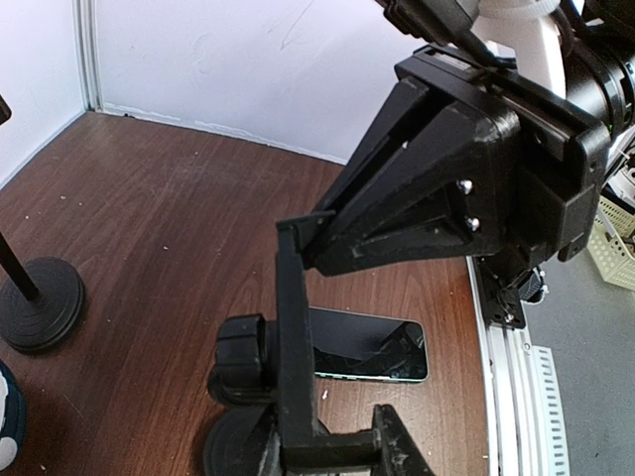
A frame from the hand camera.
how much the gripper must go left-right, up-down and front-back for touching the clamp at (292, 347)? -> left 1.0 centimetres, up 2.7 centimetres and forward 0.4 centimetres
